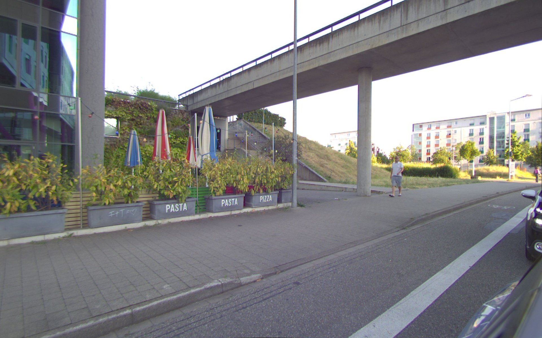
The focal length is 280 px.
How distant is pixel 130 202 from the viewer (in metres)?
6.00

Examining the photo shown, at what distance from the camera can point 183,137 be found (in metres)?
21.3

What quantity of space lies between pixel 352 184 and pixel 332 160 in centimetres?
929

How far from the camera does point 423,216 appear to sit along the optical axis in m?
7.43

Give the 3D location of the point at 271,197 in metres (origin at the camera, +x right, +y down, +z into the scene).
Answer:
(0.12, 0.94, 8.51)

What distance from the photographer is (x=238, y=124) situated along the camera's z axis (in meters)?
28.1

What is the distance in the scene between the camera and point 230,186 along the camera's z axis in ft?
26.9

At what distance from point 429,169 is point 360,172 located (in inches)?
1022

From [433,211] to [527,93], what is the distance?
102ft

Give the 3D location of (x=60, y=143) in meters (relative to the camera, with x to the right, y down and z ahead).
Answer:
(-8.97, -0.95, 12.16)

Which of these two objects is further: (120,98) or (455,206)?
(120,98)

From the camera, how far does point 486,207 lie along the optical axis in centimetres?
974

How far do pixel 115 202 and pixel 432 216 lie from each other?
8.16m

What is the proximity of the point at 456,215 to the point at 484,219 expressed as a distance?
67 cm

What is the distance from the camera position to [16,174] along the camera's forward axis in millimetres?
4935

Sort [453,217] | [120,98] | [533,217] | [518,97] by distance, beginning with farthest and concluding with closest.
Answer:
[518,97]
[120,98]
[453,217]
[533,217]

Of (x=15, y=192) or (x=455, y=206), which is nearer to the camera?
(x=15, y=192)

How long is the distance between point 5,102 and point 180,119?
1082cm

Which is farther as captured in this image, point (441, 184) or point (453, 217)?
point (441, 184)

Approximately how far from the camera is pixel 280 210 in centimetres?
819

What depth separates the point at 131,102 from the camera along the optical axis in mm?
18712

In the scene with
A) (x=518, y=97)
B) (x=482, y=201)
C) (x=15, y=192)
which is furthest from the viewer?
(x=518, y=97)

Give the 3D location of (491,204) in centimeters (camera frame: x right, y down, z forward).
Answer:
(835, 139, 1047)
